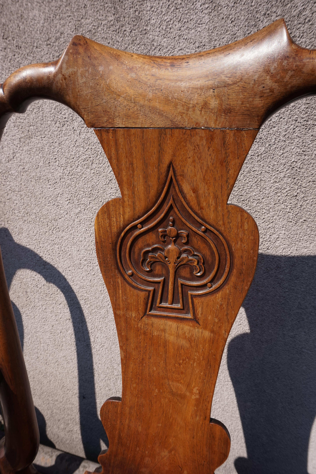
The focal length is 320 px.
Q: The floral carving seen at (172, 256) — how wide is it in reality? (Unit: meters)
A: 0.053
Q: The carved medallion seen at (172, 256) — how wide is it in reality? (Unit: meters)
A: 0.112
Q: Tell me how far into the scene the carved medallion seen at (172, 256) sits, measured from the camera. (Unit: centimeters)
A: 33.0
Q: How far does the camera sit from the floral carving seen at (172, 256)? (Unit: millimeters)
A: 330
